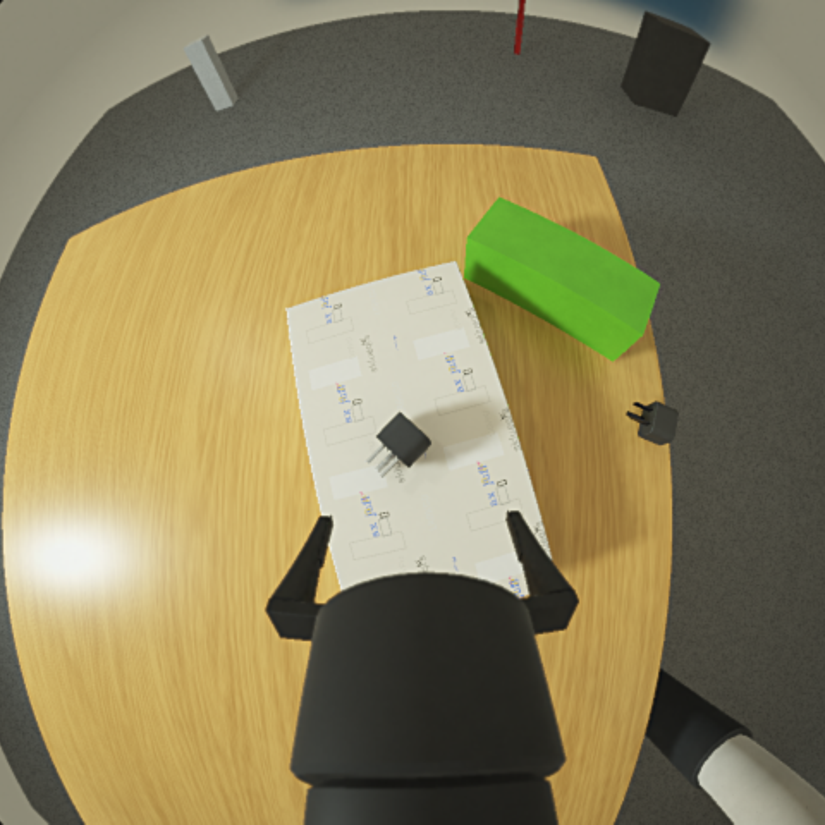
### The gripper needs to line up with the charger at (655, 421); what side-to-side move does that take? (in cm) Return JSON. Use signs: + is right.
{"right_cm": 19.2}

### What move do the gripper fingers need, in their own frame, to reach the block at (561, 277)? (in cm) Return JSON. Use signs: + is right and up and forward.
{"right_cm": 11.1, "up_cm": 9.6, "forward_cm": 14.8}

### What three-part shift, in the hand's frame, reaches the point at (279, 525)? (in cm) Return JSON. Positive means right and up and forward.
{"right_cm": -11.7, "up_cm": -9.5, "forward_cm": 9.7}

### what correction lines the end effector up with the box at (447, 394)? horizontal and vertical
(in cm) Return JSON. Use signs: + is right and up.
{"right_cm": 2.2, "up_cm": 1.3}

